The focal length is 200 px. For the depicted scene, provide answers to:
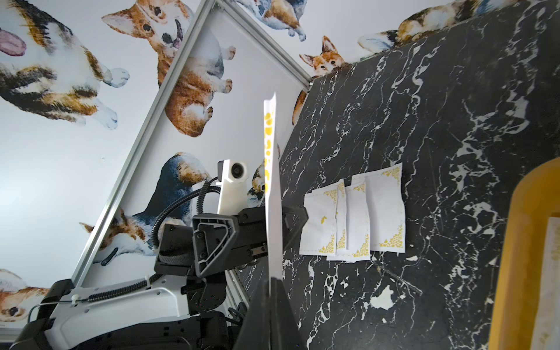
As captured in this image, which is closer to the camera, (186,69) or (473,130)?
(473,130)

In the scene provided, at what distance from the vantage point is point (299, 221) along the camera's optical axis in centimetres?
25.8

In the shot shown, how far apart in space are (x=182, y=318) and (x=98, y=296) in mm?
142

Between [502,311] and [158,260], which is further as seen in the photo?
[158,260]

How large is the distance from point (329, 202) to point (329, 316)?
20.6 centimetres

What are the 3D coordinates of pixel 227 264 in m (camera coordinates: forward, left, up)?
(0.199, 0.045, -0.082)

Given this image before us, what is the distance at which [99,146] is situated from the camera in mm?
537

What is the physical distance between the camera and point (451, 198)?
0.918ft

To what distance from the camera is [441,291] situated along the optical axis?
0.25 meters

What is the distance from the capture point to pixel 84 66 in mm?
501

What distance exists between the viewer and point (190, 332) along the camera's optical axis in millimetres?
61

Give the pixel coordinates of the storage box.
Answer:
(521, 212)

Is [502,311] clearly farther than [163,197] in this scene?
No

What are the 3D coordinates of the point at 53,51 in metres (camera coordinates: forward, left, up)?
(0.473, 0.528, 0.285)

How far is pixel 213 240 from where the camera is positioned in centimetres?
20.6

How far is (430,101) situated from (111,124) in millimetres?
755

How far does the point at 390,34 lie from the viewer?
0.47 meters

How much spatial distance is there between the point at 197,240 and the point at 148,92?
539 millimetres
